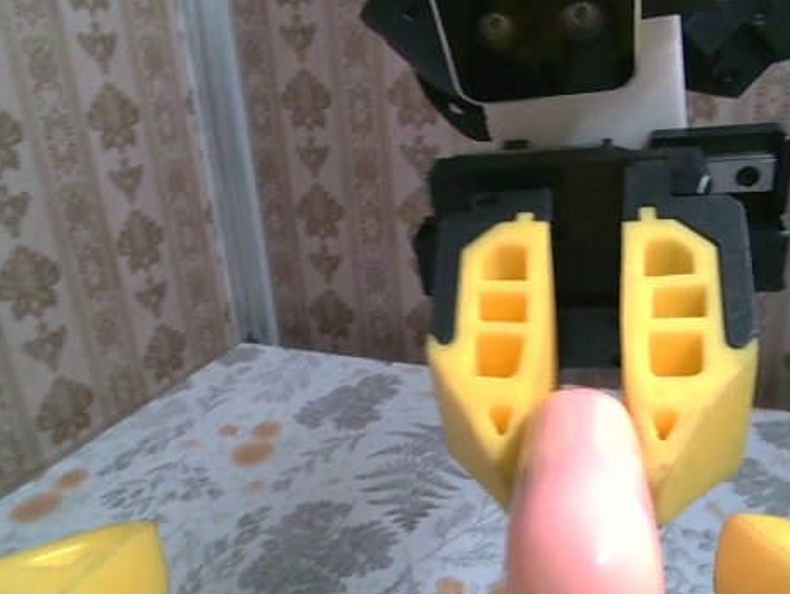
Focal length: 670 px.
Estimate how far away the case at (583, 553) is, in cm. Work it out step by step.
Actual span: about 2.1 cm
Edge pixels: (507, 557), (662, 550)
Span in pixels = sqrt((662 - 507)^2 + (557 - 550)^2) = 155 px
Depth = focal length * actual span / span in pixels = 670 * 2.1 / 155 = 9.1 cm
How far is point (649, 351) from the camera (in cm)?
13.5
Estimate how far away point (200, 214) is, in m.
0.835
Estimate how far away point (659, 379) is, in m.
0.129
